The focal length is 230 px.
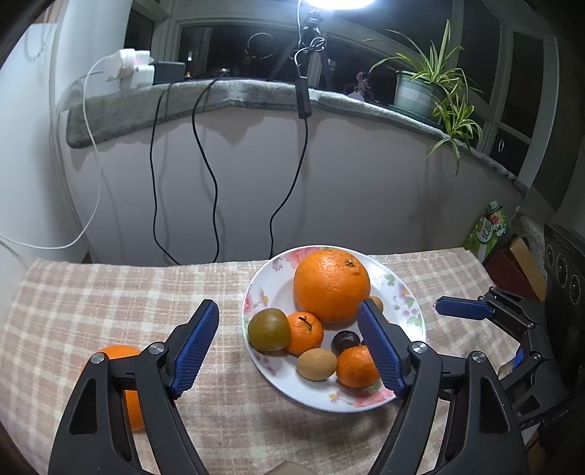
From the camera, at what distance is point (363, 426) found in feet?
0.441

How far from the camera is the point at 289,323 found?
15.9cm

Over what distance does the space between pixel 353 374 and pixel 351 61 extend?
1.194 m

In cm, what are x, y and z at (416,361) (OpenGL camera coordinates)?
(4.8, -4.4, -6.5)

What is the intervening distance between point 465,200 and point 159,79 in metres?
0.816

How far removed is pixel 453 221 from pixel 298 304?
64.5 cm

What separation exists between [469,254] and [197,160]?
0.539m

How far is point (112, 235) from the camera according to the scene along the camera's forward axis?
14.66 inches

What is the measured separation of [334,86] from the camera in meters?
0.354

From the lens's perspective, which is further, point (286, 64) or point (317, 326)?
point (286, 64)

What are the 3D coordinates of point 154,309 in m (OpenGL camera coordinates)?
(-0.133, -0.066, -0.189)

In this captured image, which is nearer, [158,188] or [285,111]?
[285,111]

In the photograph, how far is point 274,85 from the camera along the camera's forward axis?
0.276 meters

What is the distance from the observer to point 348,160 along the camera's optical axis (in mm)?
388

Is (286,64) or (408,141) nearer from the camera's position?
(286,64)

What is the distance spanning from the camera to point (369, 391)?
14.0 cm

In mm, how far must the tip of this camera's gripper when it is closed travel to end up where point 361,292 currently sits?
84

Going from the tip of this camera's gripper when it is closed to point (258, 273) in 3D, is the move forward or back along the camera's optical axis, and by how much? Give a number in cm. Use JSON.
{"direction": "forward", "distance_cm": 7.8}

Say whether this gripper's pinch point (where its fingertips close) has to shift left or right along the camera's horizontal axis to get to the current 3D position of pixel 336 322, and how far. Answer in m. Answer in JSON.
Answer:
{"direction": "right", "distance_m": 0.044}

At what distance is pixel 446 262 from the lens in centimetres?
32.3

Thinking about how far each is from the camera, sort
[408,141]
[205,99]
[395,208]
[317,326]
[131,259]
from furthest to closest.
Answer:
[395,208] → [131,259] → [408,141] → [205,99] → [317,326]

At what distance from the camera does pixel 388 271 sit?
23.8cm

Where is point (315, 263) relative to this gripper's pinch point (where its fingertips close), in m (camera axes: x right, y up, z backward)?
(0.024, 0.017, -0.064)

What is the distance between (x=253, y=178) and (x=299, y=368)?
31.4cm

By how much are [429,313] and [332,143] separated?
0.310 m

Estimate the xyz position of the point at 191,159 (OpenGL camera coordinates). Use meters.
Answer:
(-0.158, 0.137, -0.328)

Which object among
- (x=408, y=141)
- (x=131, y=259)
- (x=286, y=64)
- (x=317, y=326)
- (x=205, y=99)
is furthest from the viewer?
(x=131, y=259)
